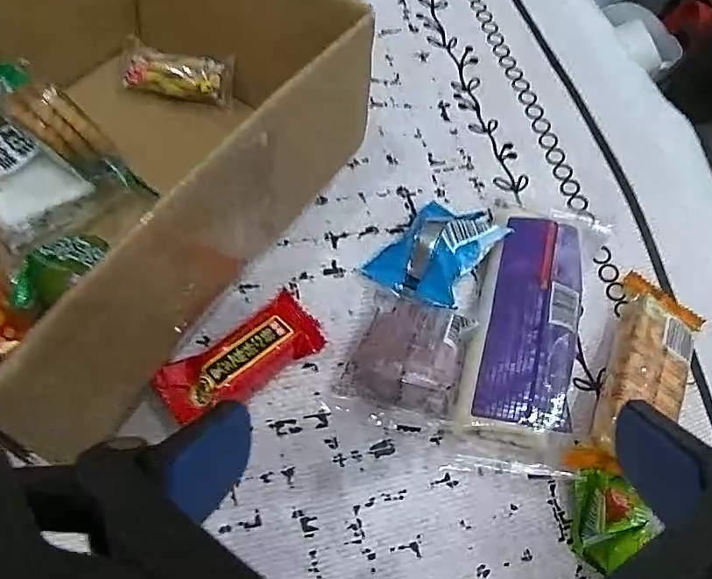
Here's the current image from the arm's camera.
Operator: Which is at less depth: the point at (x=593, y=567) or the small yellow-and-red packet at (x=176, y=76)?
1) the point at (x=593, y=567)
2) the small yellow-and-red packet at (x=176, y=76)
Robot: 1
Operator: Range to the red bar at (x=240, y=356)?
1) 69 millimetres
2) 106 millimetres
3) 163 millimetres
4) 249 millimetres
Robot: 4
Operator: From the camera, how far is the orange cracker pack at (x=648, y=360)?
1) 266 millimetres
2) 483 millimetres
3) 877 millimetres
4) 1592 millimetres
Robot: 1
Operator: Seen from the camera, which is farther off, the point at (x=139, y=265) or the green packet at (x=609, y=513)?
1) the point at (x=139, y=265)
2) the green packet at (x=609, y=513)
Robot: 2
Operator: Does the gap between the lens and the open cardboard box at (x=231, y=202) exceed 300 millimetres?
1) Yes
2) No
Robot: 2
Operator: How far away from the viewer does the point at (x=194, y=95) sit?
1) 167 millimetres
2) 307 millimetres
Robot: 2
